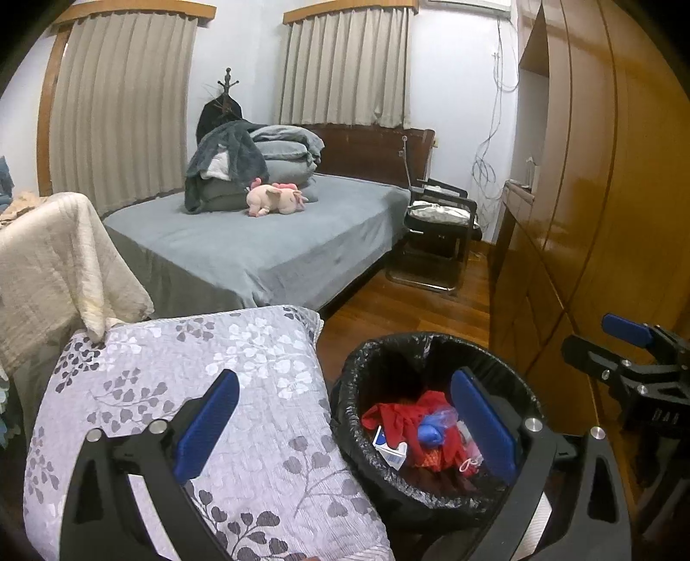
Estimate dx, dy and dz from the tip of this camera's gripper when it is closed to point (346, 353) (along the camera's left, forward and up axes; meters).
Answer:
(-0.005, 1.005, -0.224)

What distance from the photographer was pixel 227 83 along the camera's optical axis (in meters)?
1.926

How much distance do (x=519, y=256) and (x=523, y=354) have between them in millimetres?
593

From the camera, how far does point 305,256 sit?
3.166 feet

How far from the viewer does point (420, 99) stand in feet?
6.052

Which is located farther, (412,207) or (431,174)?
(431,174)

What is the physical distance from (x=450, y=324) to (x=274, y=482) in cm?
129.6

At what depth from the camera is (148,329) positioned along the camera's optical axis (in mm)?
423

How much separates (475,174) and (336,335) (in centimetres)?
187.3

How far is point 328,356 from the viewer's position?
1.115 m

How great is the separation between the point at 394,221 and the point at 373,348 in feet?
4.878

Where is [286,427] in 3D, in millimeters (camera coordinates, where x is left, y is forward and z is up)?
(78, 314, -176)

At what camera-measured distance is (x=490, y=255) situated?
2.041m

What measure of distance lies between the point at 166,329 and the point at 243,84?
126.37 inches

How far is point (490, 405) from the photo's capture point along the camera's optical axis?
3.25 inches

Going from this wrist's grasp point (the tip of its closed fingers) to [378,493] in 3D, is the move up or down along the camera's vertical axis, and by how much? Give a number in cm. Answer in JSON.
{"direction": "down", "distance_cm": 19.4}

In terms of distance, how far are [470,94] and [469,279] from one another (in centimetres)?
167.7

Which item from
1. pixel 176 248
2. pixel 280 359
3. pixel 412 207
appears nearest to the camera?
pixel 280 359

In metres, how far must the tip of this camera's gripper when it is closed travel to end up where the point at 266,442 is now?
0.247

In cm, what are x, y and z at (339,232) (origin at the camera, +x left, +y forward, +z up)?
(2.4, 116.7, 27.8)

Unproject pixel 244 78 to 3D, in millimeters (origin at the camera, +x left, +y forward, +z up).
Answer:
(1186, 2174, 2553)

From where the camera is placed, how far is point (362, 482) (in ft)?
0.856

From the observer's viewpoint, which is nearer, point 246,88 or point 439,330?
point 439,330

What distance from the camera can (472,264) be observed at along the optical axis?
2.085 m

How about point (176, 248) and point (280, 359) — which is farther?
point (176, 248)

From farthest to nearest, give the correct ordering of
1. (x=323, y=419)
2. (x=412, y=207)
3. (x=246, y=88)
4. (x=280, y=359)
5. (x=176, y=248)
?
(x=246, y=88)
(x=412, y=207)
(x=176, y=248)
(x=280, y=359)
(x=323, y=419)

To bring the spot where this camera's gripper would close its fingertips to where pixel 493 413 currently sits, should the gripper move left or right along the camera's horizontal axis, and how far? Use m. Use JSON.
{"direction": "right", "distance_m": 0.055}
